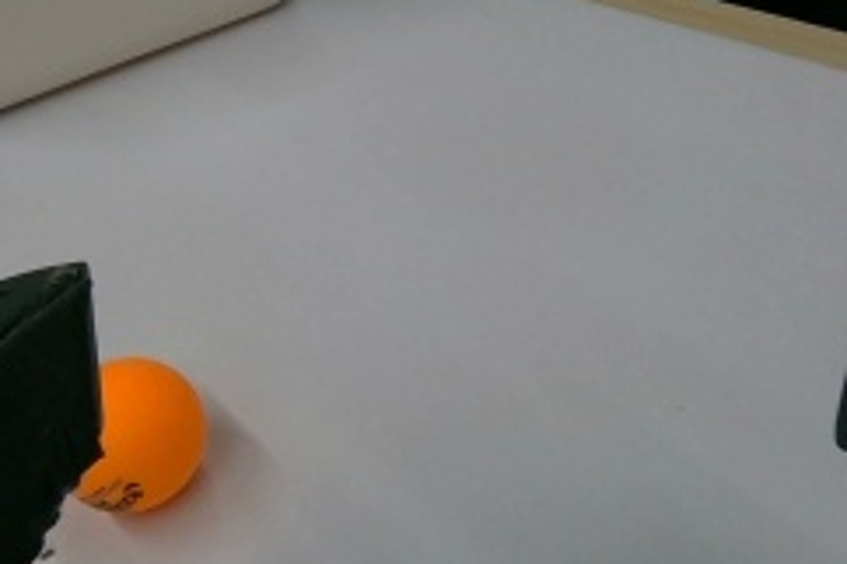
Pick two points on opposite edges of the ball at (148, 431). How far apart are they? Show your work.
Physical size ≈ 3.8 cm
Endpoints: (132, 512), (163, 361)
Size in pixels = sqrt((163 - 132)^2 + (512 - 361)^2) = 154 px
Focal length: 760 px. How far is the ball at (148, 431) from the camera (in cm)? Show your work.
Depth = focal length * physical size / size in pixels = 760 * 3.8 / 154 = 18.8 cm
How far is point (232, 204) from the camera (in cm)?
31.5
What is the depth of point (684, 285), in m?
0.26
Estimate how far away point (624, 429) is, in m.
0.21
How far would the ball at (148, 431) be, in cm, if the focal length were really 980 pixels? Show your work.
Depth = focal length * physical size / size in pixels = 980 * 3.8 / 154 = 24.2 cm
